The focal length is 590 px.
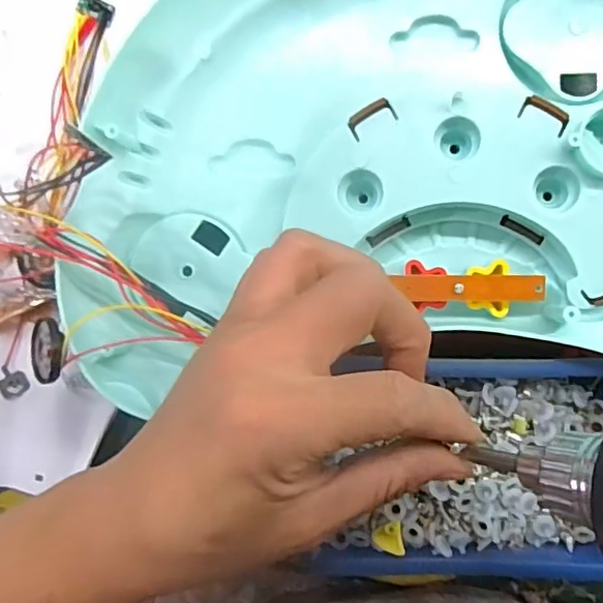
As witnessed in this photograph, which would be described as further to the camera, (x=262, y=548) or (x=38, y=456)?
(x=38, y=456)

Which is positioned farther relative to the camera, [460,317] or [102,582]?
[460,317]

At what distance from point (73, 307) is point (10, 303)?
0.268ft

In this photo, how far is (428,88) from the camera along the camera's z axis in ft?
0.876

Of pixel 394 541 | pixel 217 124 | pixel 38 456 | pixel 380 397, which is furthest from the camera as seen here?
pixel 38 456

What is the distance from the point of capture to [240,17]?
27.1 centimetres

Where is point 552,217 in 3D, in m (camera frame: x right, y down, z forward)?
(0.116, -0.039, 0.258)

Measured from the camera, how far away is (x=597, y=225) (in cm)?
25.2

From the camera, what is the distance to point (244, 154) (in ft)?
0.933

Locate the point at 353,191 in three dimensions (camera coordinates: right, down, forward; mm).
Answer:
(27, -53, 285)

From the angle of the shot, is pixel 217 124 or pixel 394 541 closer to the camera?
pixel 394 541

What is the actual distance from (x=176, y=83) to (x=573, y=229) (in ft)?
0.628

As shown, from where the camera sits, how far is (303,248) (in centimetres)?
19.5

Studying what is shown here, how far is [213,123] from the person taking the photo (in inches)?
11.20

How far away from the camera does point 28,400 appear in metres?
0.334

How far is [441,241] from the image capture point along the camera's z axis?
28.4 cm

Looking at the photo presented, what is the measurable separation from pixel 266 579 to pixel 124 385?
0.442ft

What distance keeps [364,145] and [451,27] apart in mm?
69

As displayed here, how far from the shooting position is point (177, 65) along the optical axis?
273 mm

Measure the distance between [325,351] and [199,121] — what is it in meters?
0.149

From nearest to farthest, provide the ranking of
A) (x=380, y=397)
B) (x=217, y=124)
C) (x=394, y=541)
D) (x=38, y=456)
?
1. (x=380, y=397)
2. (x=394, y=541)
3. (x=217, y=124)
4. (x=38, y=456)

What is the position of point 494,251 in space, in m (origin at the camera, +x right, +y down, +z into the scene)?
(0.095, -0.025, 0.277)

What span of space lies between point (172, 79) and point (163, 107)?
1.3cm
